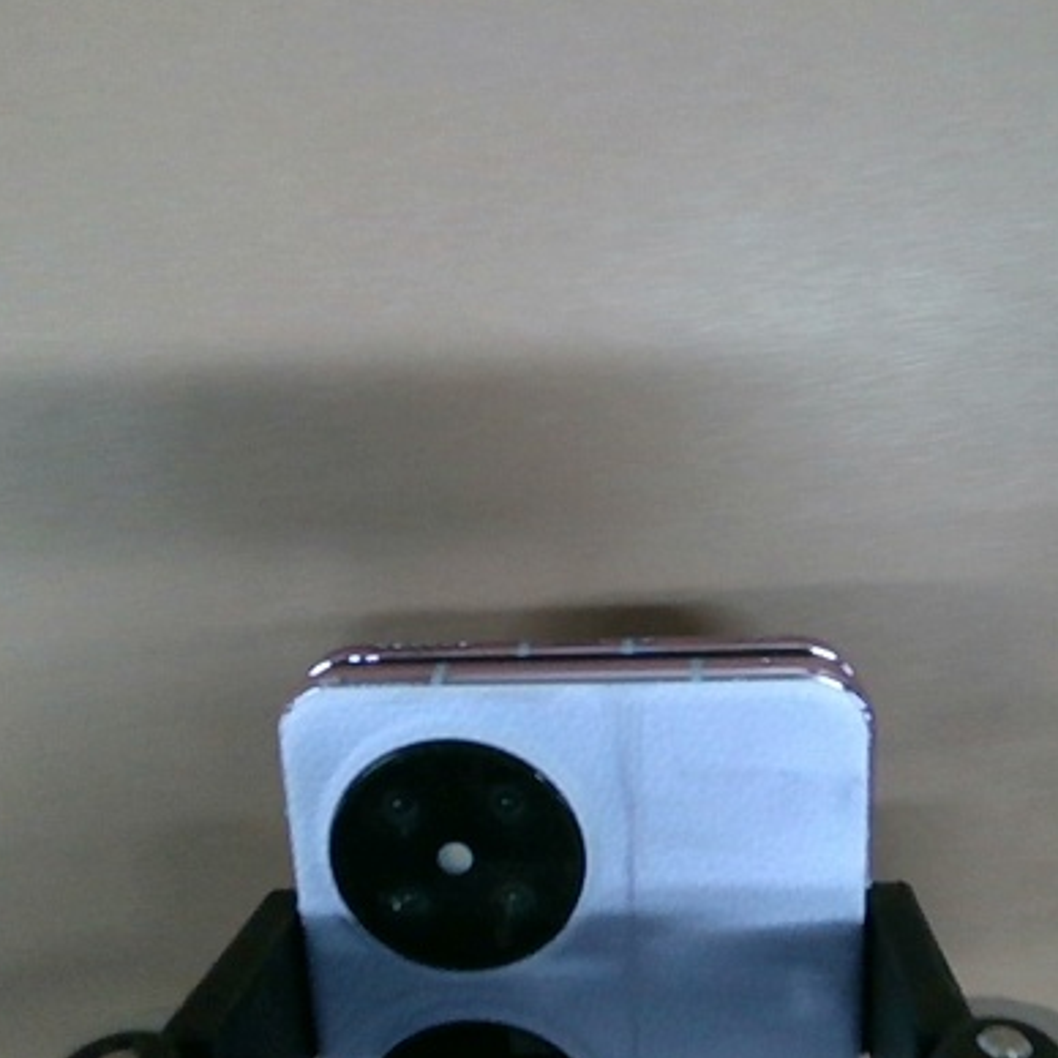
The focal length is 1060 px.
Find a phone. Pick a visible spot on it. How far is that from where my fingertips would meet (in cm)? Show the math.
Where the fingertips would meet: pixel (591, 917), depth ≈ 16.4 cm
Phone: pixel (579, 857), depth ≈ 13.1 cm
Ahead = object depth − fingertip depth = 13.1 − 16.4 = -3.3 cm
Right of the fingertips ≈ 0.1 cm
Down from the fingertips ≈ -1.9 cm
Straight-line distance = √(ahead² + right² + down²) = √((-3.3)² + 0.1² + (-1.9)²) = 3.8 cm
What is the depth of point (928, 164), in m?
0.165
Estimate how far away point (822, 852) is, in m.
0.133
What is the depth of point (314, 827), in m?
0.131
